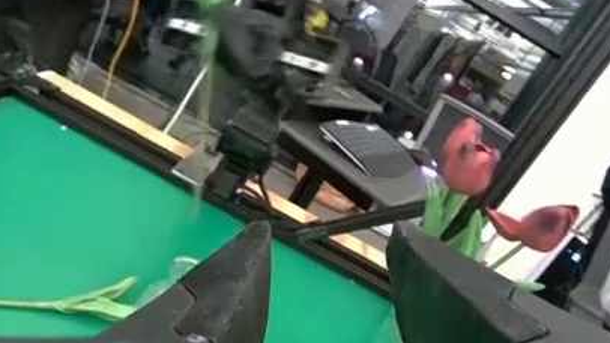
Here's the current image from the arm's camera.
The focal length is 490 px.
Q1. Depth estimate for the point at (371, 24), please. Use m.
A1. 1.45

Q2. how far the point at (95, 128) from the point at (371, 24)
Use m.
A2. 0.95

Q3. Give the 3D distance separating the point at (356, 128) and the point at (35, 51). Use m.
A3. 1.92

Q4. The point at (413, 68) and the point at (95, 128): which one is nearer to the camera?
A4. point at (95, 128)

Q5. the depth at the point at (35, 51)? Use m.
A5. 2.42

